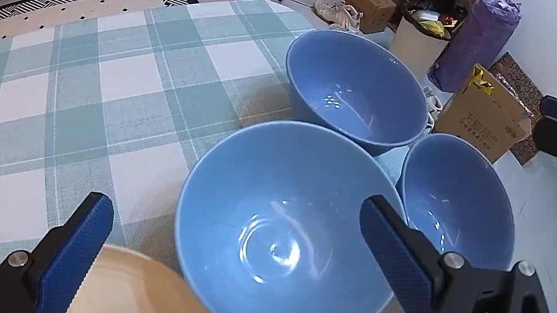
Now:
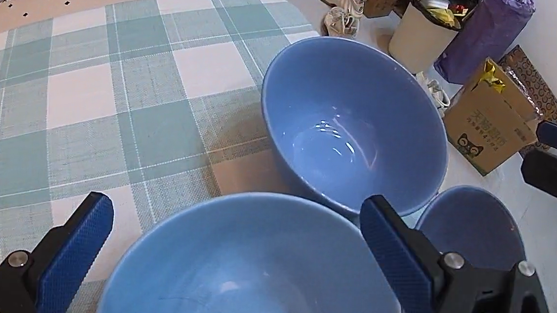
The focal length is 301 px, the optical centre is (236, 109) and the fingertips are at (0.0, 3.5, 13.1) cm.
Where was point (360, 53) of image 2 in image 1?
[361, 44]
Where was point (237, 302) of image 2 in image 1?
[271, 231]
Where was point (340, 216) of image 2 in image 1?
[354, 143]
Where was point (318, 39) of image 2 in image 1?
[326, 31]
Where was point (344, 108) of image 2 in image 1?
[347, 86]
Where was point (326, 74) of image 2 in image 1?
[335, 59]
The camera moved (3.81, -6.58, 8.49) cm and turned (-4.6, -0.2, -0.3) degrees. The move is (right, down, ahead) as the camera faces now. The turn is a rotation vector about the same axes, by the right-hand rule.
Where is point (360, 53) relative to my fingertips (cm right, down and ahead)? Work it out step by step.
Same point in image 1: (361, 44)
Lens distortion: too large to triangulate
Depth by eye ≈ 30.8 cm
Right of the camera ≈ 13.8 cm
Down from the camera ≈ -6.1 cm
From the fingertips = (right, down, depth) - fingertips = (13.8, -6.1, 30.8) - (0.0, 3.5, 13.1) = (13.8, -9.6, 17.7) cm
Is that point where the fingertips would close? no
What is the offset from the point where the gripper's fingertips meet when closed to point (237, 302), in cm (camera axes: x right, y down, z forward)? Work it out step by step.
Same point in image 1: (271, 231)
Lens distortion: too large to triangulate
Depth by eye ≈ 21.7 cm
Right of the camera ≈ 0.1 cm
Down from the camera ≈ 16.4 cm
From the fingertips = (right, down, depth) - fingertips = (0.1, 16.4, 21.7) - (0.0, 3.5, 13.1) = (0.1, 12.9, 8.6) cm
Is that point where the fingertips would close? no
